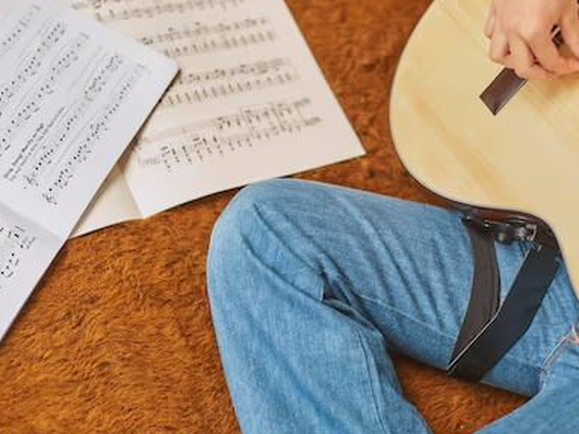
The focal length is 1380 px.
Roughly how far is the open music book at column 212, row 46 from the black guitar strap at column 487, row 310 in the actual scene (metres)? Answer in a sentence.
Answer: Measured point to point, the open music book at column 212, row 46 and the black guitar strap at column 487, row 310 are 0.46 m apart.
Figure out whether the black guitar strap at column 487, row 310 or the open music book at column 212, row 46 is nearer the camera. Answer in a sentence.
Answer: Between the open music book at column 212, row 46 and the black guitar strap at column 487, row 310, the lens is nearest to the black guitar strap.
